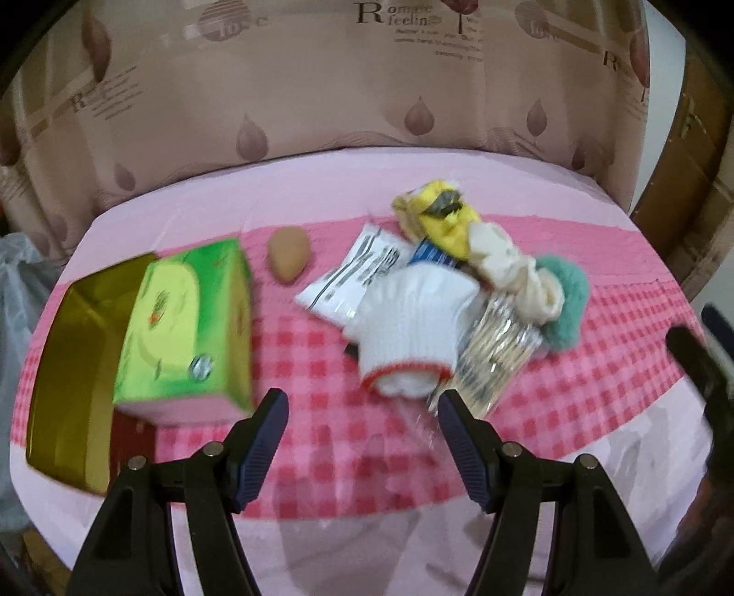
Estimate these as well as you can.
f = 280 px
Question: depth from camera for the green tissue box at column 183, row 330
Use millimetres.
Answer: 150 millimetres

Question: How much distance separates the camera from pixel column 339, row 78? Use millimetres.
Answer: 312 millimetres

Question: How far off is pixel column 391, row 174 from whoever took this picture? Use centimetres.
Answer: 37.1 centimetres

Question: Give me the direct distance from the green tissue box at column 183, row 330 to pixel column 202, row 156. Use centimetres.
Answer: 38.9 centimetres

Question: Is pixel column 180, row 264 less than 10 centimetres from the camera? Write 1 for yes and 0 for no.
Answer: 0

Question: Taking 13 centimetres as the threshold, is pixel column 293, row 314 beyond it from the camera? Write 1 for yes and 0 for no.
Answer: 1

